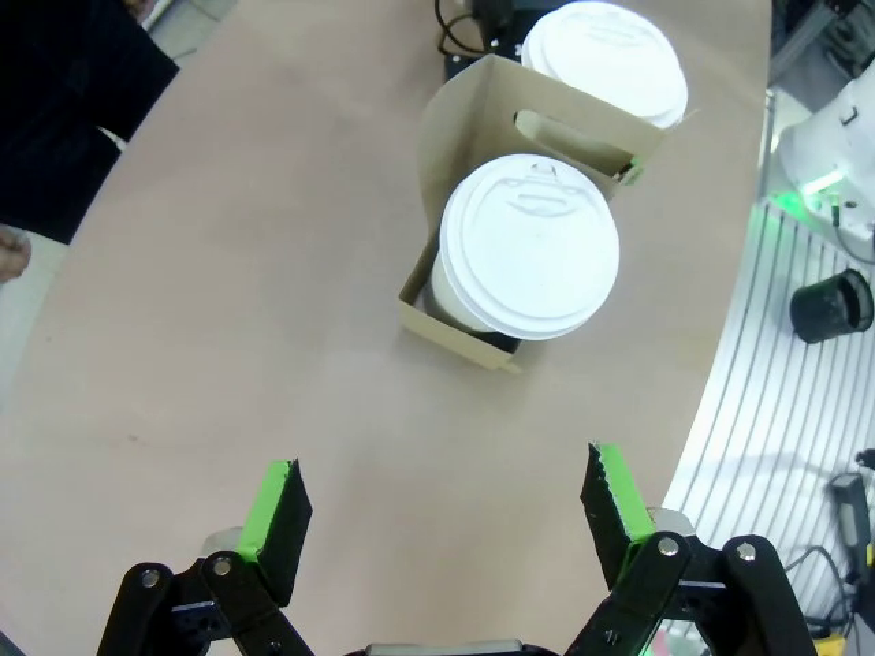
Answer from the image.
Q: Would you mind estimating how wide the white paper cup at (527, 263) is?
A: 87 mm
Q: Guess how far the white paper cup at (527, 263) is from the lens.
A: 223 mm
